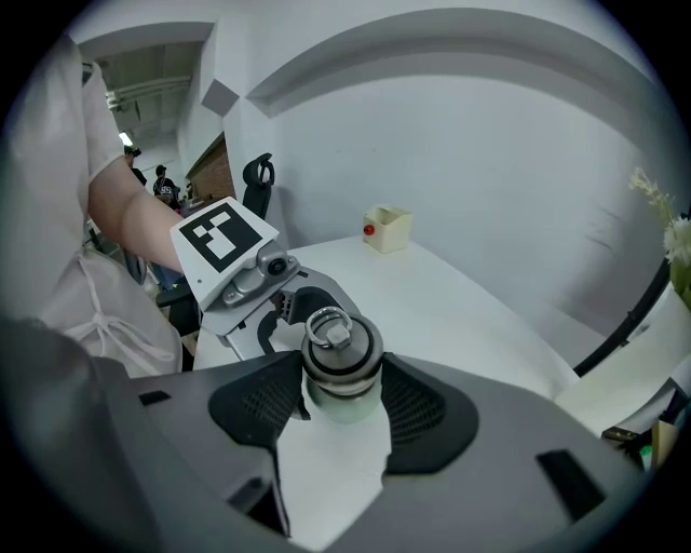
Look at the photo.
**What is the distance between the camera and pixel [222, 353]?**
218 mm.

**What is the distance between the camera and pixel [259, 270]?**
133 mm.

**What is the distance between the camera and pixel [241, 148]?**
824 mm.

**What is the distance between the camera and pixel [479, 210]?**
449 mm.

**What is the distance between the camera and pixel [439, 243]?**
602 mm.

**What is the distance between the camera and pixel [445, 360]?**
210 mm.

